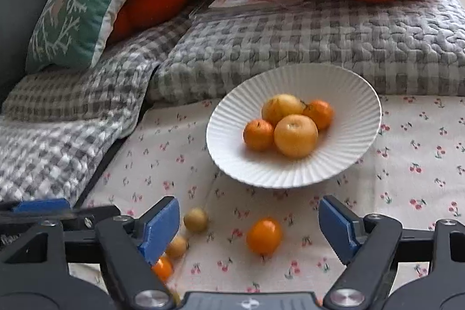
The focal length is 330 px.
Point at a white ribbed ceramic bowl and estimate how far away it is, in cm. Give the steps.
Location: (358, 95)
Endpoints: (209, 151), (379, 100)
Apparent span = sqrt((379 - 209)^2 + (151 - 100)^2) = 177 px
Real span ≈ 20.9 cm
Depth = focal length * real span / apparent span = 330 * 20.9 / 177 = 39.0 cm
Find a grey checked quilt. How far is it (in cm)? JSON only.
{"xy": [340, 46], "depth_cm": 44.6}
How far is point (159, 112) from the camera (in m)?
0.544
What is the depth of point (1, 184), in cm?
40.6
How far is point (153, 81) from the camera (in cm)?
55.1
